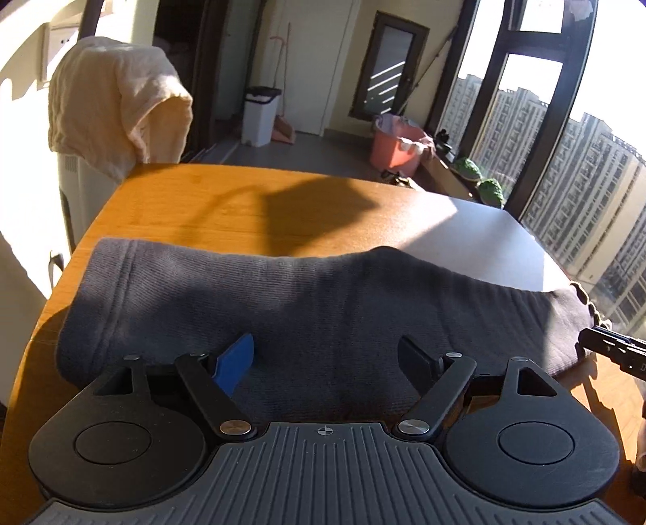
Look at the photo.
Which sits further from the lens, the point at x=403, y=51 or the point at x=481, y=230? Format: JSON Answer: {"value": "point at x=403, y=51"}
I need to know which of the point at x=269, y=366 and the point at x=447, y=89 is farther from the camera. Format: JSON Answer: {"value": "point at x=447, y=89"}
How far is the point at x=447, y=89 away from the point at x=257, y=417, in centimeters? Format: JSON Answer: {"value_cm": 257.9}
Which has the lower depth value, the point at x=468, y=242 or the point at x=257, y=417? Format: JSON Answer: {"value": "point at x=257, y=417"}
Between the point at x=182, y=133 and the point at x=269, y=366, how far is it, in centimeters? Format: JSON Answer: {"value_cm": 31.3}
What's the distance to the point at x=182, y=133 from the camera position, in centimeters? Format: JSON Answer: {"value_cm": 31.9}
